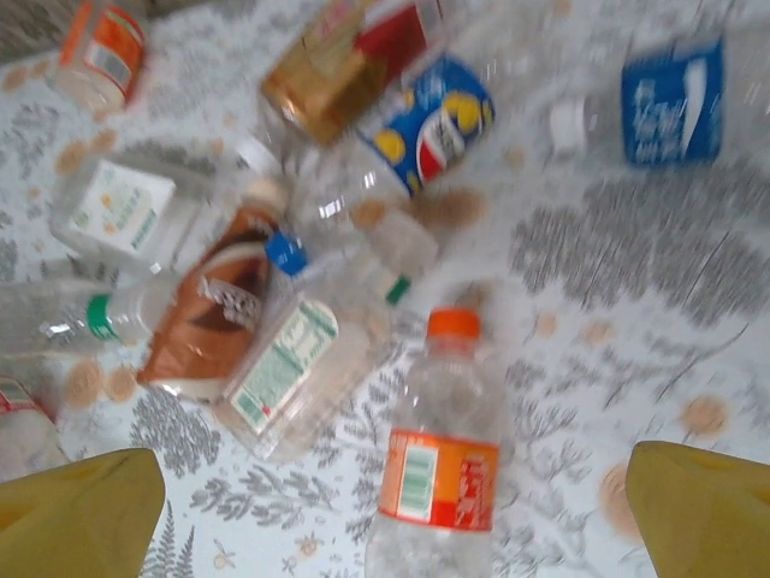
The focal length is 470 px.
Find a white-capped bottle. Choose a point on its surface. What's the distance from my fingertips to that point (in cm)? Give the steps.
Where the fingertips would meet: pixel (394, 467), depth ≈ 9.3 cm
White-capped bottle: pixel (686, 101), depth ≈ 23.9 cm
Ahead = object depth − fingertip depth = 23.9 − 9.3 = 14.6 cm
Right of the fingertips ≈ 15.2 cm
Down from the fingertips ≈ -13.2 cm
Straight-line distance = √(ahead² + right² + down²) = √(14.6² + 15.2² + (-13.2)²) = 24.9 cm
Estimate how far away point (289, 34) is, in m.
0.426
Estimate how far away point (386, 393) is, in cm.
30.2
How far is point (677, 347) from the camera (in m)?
0.259
